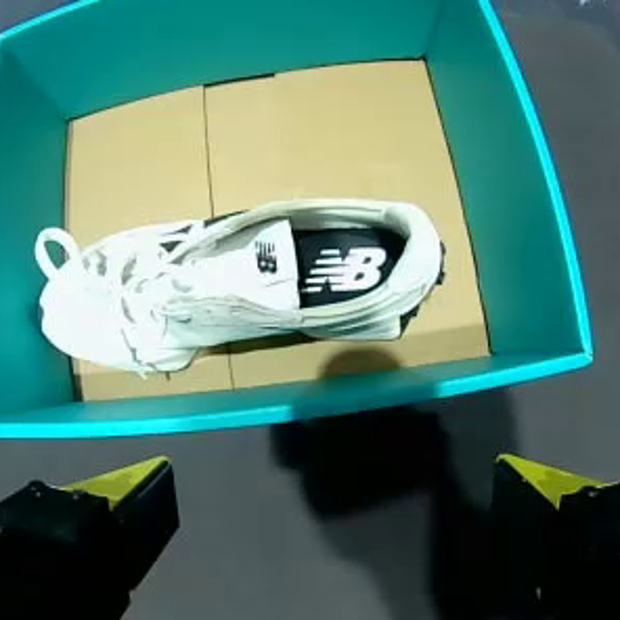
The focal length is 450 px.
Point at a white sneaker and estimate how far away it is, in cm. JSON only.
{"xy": [241, 273], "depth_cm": 25.1}
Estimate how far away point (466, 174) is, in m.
0.345
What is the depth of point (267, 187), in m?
0.357
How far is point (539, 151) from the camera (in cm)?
22.8
